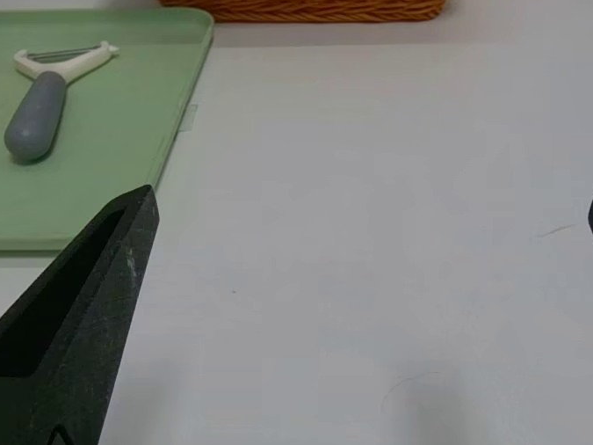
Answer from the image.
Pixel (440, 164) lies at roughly 30.7 cm from the camera.
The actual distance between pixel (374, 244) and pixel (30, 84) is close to 27.3 cm.
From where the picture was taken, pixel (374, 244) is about 26.3 cm away.
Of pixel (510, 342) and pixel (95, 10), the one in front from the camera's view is pixel (510, 342).
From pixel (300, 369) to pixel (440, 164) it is 14.8 cm.
